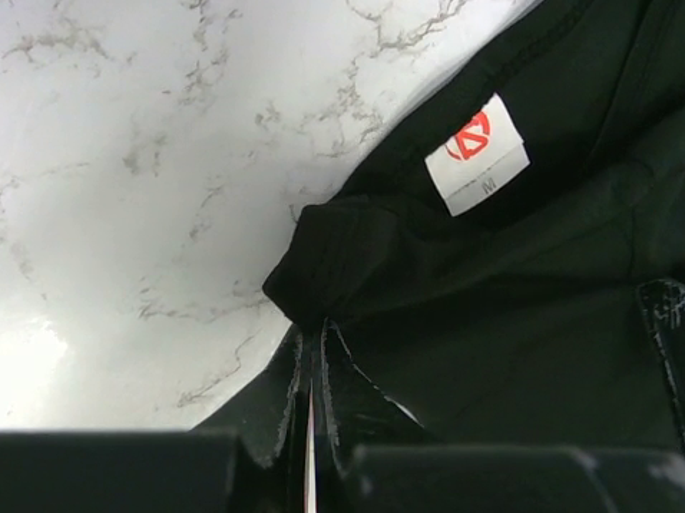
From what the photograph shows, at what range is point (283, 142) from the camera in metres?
0.146

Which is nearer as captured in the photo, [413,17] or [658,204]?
[413,17]

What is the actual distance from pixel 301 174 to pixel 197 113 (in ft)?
0.105

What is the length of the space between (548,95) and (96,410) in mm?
162

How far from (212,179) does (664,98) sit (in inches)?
6.26

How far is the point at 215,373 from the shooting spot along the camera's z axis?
0.161 m

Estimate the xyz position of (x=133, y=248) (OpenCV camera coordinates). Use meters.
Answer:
(-0.052, -0.002, 0.138)

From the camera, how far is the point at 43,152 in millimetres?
122

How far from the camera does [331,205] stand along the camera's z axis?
155 mm

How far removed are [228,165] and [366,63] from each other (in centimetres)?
4.5

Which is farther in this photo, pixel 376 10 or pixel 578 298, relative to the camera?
pixel 578 298

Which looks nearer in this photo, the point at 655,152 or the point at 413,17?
the point at 413,17

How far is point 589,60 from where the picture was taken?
180 millimetres

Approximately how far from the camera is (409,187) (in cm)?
16.7

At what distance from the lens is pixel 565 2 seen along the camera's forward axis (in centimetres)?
17.1

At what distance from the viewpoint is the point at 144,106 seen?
12.8 centimetres

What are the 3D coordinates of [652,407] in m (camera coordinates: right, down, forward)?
(0.139, 0.068, 0.255)

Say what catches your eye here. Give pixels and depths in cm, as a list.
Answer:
- white collar label [479,154]: 17.3 cm
